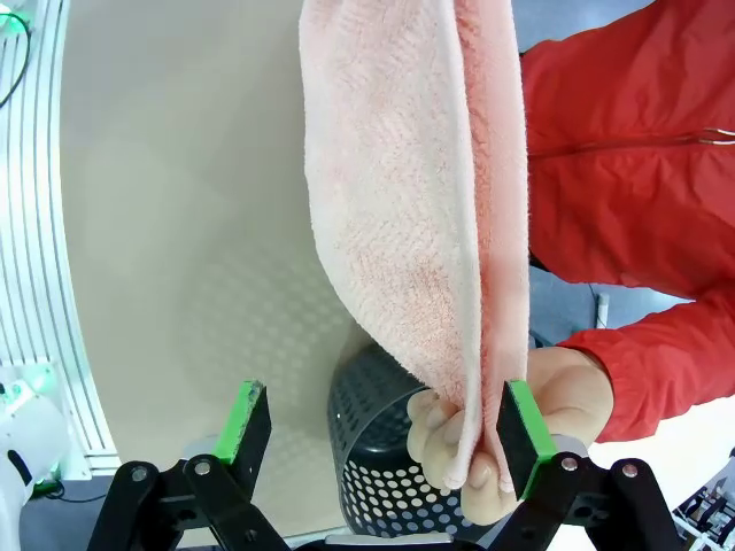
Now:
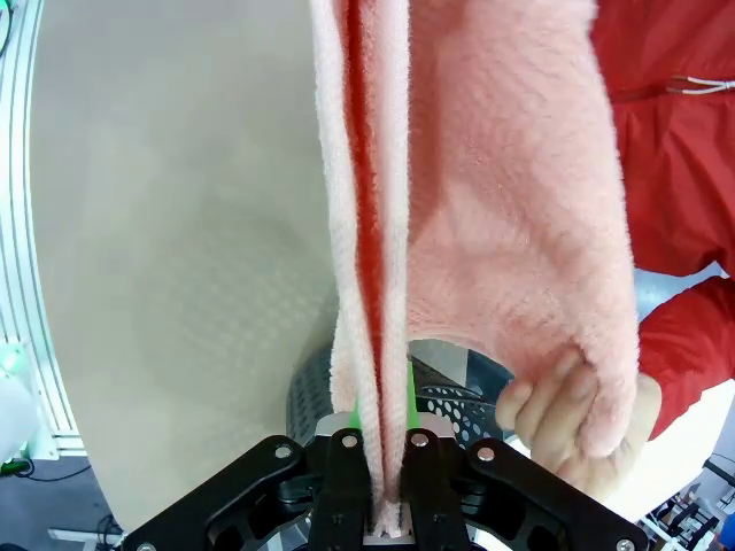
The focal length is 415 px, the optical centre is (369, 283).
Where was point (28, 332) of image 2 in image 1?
[57, 351]
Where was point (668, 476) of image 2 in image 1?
[697, 467]
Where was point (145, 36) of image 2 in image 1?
[173, 52]
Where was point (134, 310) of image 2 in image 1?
[173, 321]
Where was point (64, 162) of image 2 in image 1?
[97, 177]
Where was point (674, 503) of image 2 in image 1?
[702, 499]
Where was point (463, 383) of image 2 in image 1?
hidden
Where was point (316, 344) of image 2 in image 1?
[354, 347]
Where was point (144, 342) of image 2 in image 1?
[183, 353]
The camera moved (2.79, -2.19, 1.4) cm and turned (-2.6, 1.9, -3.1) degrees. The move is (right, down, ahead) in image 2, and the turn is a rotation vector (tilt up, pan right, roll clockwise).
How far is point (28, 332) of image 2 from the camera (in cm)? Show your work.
Match in image 1: (57, 351)
Lens distortion: too large to triangulate
Depth by eye: about 53.7 cm
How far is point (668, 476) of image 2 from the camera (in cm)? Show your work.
Match in image 1: (697, 467)
Lens distortion: too large to triangulate
Depth by eye: about 104.3 cm
